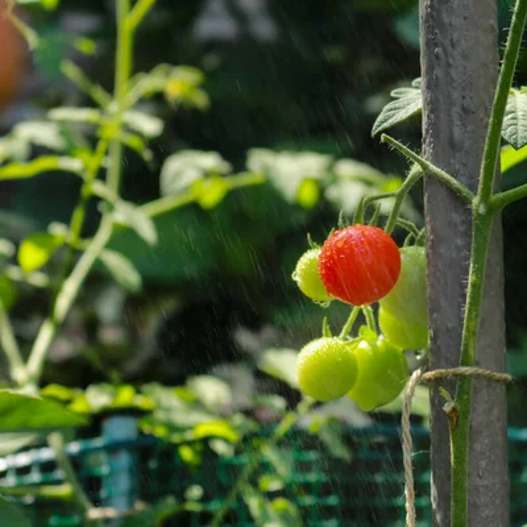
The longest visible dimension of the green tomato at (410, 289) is 1.2 in.
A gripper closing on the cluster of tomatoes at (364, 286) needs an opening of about 2.1 in.
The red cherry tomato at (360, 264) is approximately 1.2 in in width.
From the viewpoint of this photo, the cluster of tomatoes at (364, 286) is 23.5 in away.
